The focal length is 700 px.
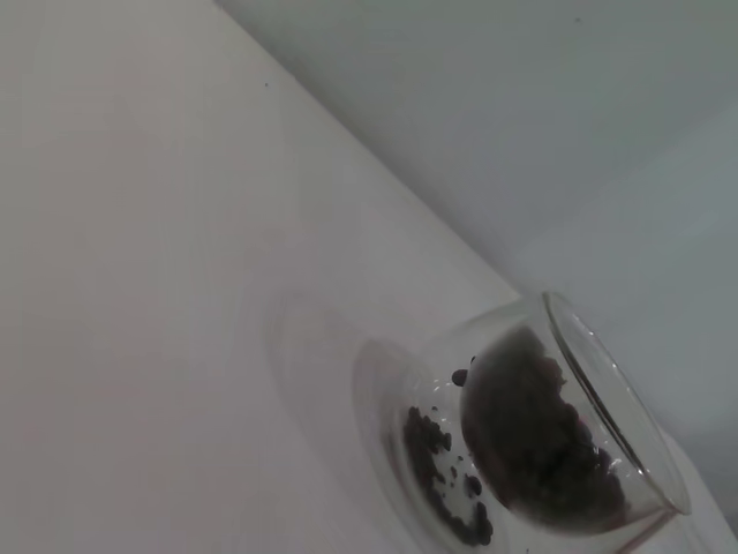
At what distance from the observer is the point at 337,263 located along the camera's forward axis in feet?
1.058

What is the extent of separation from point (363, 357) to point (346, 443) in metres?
0.056

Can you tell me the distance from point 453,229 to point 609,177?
0.429 ft

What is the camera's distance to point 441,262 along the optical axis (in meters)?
0.474

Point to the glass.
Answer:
(605, 398)

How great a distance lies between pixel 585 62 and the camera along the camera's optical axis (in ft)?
1.601

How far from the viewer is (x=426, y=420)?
0.283 m

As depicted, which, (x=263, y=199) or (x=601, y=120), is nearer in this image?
(x=263, y=199)

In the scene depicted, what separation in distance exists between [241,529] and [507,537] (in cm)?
13.3

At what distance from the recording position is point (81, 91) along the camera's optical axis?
0.755ft

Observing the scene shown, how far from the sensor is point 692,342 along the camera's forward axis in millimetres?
769

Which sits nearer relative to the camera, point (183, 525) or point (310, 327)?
point (183, 525)

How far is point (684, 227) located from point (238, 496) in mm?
563

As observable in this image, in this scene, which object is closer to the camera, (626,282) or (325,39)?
(325,39)

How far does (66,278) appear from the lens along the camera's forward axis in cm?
17.6

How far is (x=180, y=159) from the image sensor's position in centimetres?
25.8

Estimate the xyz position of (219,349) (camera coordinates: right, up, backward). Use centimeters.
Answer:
(-4.2, -2.1, -21.1)

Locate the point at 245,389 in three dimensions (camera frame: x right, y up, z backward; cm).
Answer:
(-3.5, -3.3, -20.9)
